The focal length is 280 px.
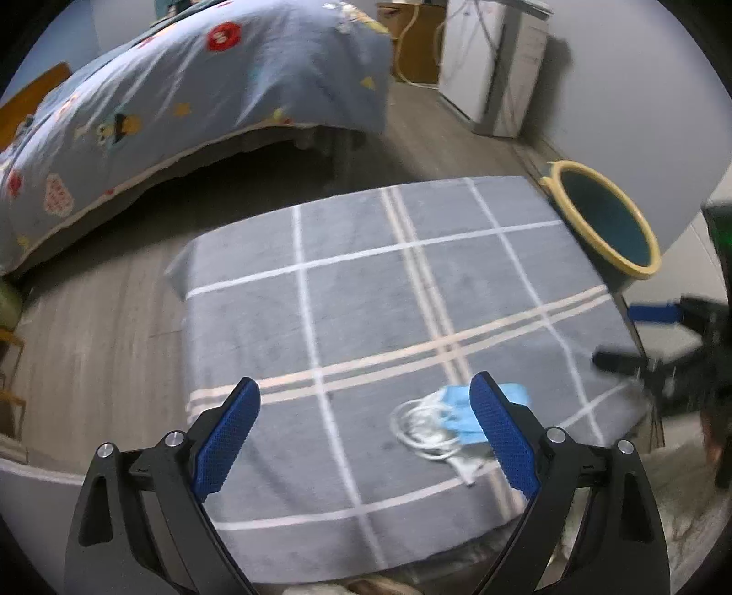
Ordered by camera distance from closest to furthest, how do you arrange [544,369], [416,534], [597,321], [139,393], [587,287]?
[416,534], [544,369], [597,321], [587,287], [139,393]

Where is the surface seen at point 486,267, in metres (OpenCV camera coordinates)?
(0.137, -0.041, 0.304)

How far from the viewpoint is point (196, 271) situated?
29.6cm

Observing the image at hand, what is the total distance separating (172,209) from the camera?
68.4 cm

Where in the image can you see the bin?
(604, 219)

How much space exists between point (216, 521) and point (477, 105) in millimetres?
1254

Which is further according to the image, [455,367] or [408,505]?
[455,367]

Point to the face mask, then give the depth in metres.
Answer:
(462, 419), 0.191 metres

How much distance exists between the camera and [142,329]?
501 mm

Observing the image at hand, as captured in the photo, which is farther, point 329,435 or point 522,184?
point 522,184

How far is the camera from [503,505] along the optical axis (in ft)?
0.594

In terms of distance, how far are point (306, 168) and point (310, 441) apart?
0.753 metres

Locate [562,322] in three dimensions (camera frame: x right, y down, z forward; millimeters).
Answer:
(223, 23, 267)

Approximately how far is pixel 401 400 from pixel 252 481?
152mm

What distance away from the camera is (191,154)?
1.708 feet

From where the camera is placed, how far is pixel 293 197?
68.8 centimetres

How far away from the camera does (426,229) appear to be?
329 millimetres

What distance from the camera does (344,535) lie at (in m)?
0.173

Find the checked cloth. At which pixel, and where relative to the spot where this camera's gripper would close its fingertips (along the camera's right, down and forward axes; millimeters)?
(366, 283), offset (-1, -54, 162)

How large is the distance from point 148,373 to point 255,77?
0.655 metres
